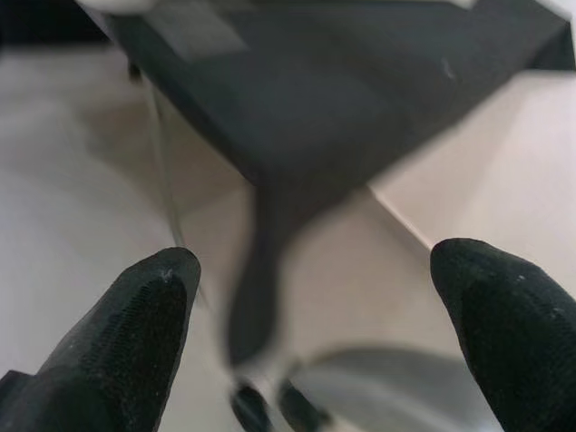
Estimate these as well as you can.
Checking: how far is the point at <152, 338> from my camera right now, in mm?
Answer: 72 mm.
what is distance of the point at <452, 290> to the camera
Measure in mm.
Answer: 87 mm.
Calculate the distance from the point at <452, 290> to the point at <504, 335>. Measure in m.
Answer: 0.02 m.
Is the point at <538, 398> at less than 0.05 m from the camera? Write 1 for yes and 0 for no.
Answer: 0
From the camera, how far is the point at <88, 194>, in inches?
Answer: 33 in.
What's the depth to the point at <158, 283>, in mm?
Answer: 75 mm.
